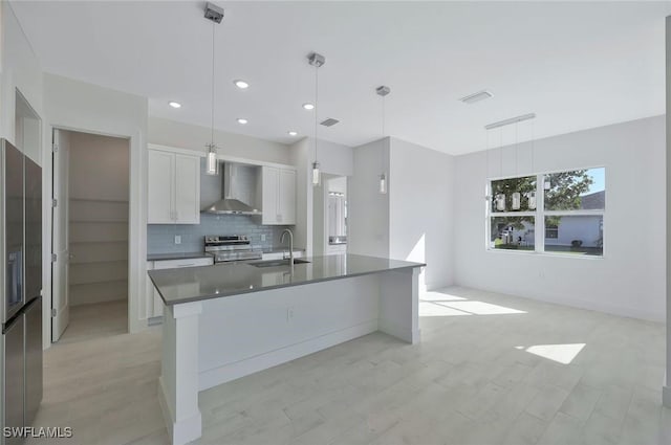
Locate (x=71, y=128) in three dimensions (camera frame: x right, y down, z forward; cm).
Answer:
(-295, -106, 326)

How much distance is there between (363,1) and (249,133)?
11.1ft

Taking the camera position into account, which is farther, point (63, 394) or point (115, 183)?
point (115, 183)

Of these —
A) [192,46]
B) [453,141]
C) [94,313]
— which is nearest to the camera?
[192,46]

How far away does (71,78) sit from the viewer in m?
3.17

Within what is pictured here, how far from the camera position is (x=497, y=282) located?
225 inches

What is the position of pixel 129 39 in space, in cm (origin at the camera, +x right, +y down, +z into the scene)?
(-176, -157, 249)

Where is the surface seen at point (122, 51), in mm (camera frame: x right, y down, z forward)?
(-1962, -1572, 2674)

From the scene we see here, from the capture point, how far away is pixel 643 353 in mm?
3037

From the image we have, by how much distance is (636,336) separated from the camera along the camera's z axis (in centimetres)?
348

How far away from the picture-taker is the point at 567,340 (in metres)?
3.35

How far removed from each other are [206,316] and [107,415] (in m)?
0.86

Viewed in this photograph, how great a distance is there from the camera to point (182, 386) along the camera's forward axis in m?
1.78

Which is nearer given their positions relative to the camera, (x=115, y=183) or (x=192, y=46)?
(x=192, y=46)

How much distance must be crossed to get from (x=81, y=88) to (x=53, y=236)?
1671 millimetres

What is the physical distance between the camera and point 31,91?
2.72 metres

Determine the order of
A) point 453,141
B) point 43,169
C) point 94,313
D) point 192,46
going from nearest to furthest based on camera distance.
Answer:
point 192,46, point 43,169, point 94,313, point 453,141

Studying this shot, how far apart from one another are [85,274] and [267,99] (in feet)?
13.6

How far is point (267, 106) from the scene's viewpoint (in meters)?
3.83

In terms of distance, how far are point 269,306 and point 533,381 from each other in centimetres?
238

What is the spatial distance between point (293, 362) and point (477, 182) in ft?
16.9

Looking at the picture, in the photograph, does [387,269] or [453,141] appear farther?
[453,141]

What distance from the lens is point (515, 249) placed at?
18.4 ft
